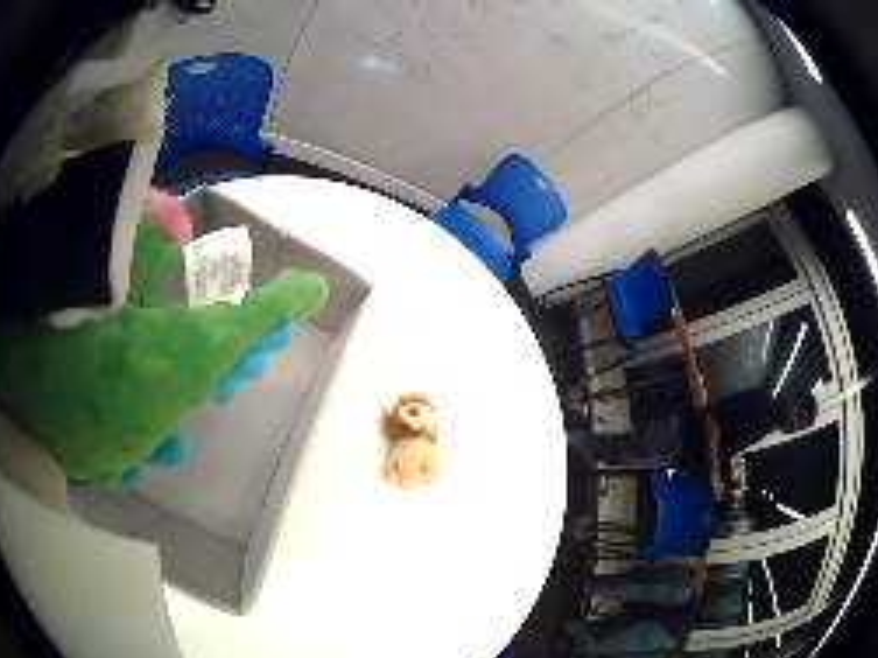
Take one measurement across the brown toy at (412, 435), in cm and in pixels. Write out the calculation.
Physical size ~ 13.8 cm
Endpoints: (412, 393), (412, 488)
Apparent size = 488 - 393 = 95 px
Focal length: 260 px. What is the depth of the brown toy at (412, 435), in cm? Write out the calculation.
Distance from the camera = focal length * physical size / apparent size = 260 * 13.8 / 95 = 37.8 cm
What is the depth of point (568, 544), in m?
1.622
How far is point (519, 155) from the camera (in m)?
1.065
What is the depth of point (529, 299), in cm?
219.1
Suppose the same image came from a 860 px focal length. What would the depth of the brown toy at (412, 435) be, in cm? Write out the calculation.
Distance from the camera = focal length * physical size / apparent size = 860 * 13.8 / 95 = 124.9 cm
